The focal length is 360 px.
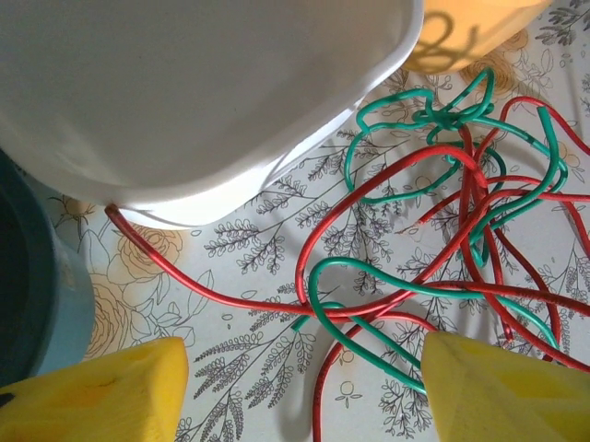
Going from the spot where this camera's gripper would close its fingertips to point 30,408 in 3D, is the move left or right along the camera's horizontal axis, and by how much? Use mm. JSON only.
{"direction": "left", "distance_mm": 48}

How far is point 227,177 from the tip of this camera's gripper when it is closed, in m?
0.054

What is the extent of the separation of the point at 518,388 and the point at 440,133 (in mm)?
158

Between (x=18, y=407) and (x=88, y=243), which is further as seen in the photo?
(x=88, y=243)

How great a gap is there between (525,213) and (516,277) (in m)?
0.038

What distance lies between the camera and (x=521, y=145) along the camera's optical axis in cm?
20.8

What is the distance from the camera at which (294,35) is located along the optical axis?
7.99 inches

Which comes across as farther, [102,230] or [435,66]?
[435,66]

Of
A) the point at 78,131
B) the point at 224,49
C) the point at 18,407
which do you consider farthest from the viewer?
the point at 224,49

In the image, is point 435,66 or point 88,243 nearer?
point 88,243

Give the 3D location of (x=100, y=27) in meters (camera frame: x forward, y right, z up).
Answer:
(0.186, -0.104, 0.102)

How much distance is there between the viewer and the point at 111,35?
18.5cm

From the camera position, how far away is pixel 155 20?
0.192m

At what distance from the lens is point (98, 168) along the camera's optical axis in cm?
16.0

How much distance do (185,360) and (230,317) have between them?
0.194ft

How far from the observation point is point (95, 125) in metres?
0.168

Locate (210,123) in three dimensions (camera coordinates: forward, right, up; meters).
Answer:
(0.178, -0.043, 0.049)

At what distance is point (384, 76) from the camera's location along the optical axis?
123 millimetres

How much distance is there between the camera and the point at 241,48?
0.195m

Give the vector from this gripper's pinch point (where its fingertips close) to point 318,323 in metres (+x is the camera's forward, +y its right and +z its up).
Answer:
(0.064, 0.007, -0.011)

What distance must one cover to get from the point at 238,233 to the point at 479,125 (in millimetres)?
153

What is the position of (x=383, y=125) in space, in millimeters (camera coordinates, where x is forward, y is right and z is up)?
(195, 47, 52)

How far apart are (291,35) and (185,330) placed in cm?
16.6

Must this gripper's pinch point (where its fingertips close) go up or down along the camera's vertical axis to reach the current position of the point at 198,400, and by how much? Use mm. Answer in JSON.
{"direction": "down", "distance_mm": 37}

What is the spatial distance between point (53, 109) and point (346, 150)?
0.469 feet

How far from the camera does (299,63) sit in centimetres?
19.8

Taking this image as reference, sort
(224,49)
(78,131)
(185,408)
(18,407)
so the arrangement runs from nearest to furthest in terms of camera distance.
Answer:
(18,407)
(185,408)
(78,131)
(224,49)
